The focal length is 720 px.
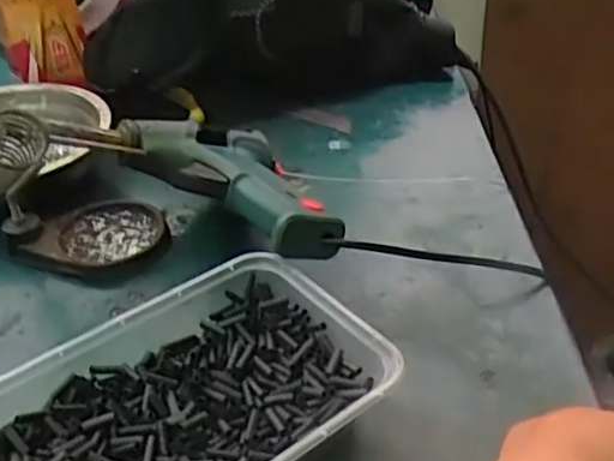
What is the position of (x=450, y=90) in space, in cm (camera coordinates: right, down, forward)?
(11.4, -11.1, 57.4)

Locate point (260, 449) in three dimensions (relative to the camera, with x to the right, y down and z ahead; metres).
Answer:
(-0.020, 0.093, 0.304)

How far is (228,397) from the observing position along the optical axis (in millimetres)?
328

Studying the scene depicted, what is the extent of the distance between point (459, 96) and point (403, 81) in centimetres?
4.8

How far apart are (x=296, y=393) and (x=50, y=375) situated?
0.108m

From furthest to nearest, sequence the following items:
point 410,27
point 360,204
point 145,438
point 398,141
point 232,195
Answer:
point 410,27, point 398,141, point 360,204, point 232,195, point 145,438

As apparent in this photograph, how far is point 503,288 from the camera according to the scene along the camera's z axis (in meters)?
0.397

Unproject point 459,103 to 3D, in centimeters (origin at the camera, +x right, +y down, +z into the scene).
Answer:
(11.9, -9.8, 56.1)

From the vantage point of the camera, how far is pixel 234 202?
0.404 m

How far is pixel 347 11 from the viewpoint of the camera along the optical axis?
56.4cm

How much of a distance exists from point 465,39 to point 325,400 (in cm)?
65.7

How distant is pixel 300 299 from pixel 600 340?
2.728 feet

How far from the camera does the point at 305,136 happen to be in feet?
1.724

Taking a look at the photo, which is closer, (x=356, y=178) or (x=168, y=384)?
(x=168, y=384)

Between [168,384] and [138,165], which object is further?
[138,165]

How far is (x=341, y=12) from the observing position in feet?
1.853

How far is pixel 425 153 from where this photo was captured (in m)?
0.500

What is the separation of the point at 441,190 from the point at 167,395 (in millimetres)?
231

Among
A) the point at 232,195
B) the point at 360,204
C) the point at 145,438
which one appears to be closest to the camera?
the point at 145,438

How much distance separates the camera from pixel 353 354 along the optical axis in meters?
0.324

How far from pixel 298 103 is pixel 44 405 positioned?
1.060 ft

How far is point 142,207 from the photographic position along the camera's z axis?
1.499ft

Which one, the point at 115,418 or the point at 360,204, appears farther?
the point at 360,204
